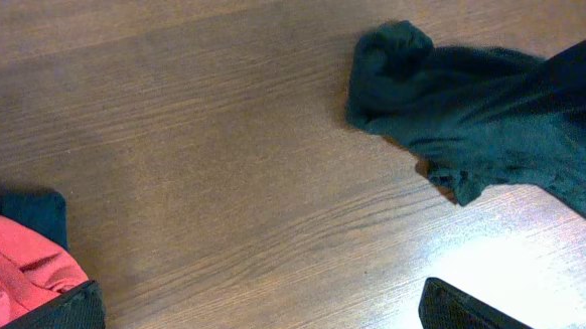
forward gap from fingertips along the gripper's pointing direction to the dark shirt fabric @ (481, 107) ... 275 millimeters
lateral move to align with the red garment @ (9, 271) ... 188 millimeters to the left
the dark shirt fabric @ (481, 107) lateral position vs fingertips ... 231 millimeters to the right
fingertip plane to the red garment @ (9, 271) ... 114 millimeters
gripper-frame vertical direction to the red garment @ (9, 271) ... down
